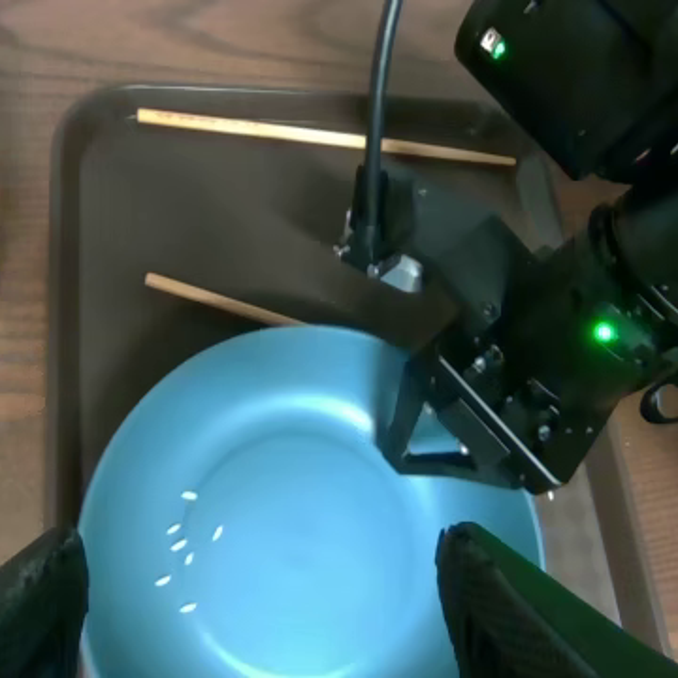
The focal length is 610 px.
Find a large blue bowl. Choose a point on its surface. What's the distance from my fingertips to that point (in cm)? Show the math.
Where the fingertips would meet: at (258, 556), depth: about 9.5 cm
Large blue bowl: at (257, 528), depth: about 30.0 cm
Ahead = object depth - fingertip depth = 30.0 - 9.5 = 20.5 cm
Right of the fingertips: about -0.3 cm
Down from the fingertips: about 5.8 cm
Distance = sqrt(ahead^2 + right^2 + down^2) = sqrt(20.5^2 + (-0.3)^2 + 5.8^2) = 21.3 cm
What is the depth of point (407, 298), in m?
0.357
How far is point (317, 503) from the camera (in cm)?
31.0
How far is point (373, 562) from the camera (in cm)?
30.6
